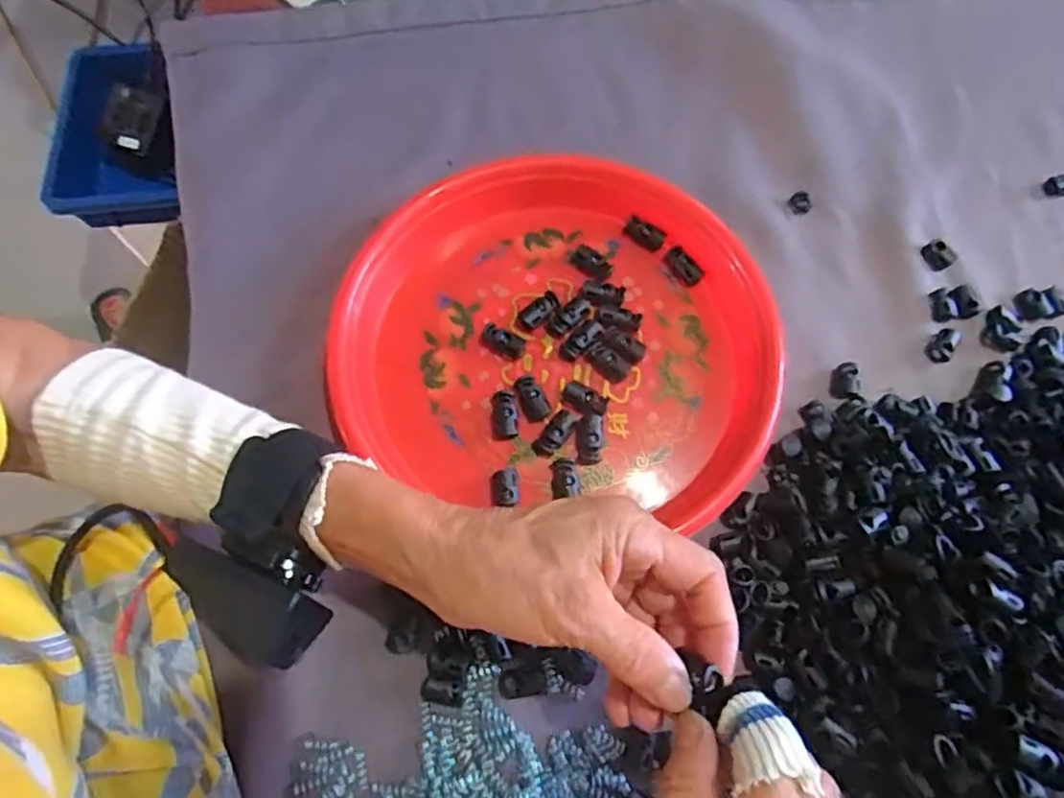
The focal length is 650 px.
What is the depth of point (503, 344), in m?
0.39
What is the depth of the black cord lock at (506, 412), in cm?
38.0
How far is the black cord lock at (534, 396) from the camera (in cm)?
38.5
